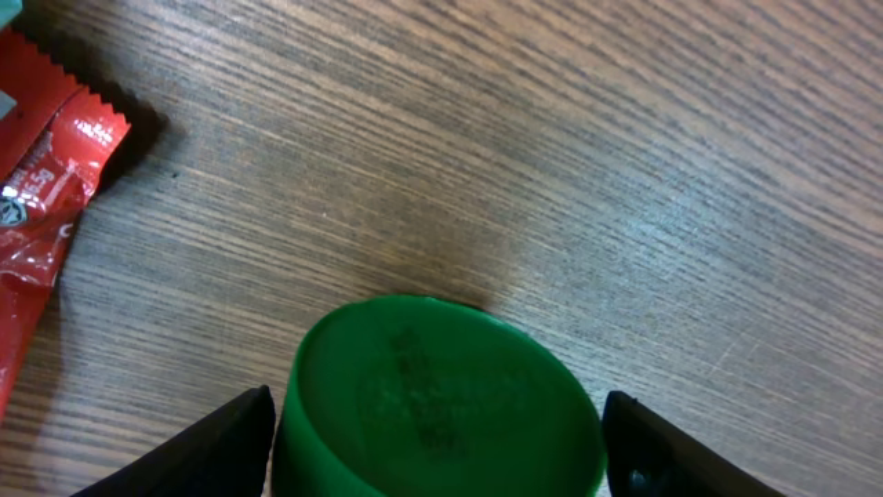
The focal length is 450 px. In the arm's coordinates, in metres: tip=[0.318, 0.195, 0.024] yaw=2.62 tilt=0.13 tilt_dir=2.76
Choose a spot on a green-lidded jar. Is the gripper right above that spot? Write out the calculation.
Green-lidded jar: pixel (436, 407)
Spot straight below the gripper: (436, 411)
Gap right in the image ≈ -0.001 m
Gap up in the image ≈ 0.005 m
Image right, in the arm's axes = (cos(yaw), sin(yaw)) = (cos(2.62), sin(2.62)) = (-0.867, 0.498)
Image up, in the arm's axes = (-sin(yaw), cos(yaw)) = (-0.498, -0.867)
Move = gap right · image right + gap up · image up = -0.001 · (-0.867, 0.498) + 0.005 · (-0.498, -0.867) = (-0.002, -0.005) m
Goal = tip + move = (0.318, 0.195) + (-0.002, -0.005) = (0.316, 0.190) m
Length of the move = √((-0.002)² + (-0.005)²) = 0.005 m
Lined up (within 0.02 m)? 0.005 < 0.02, so yes
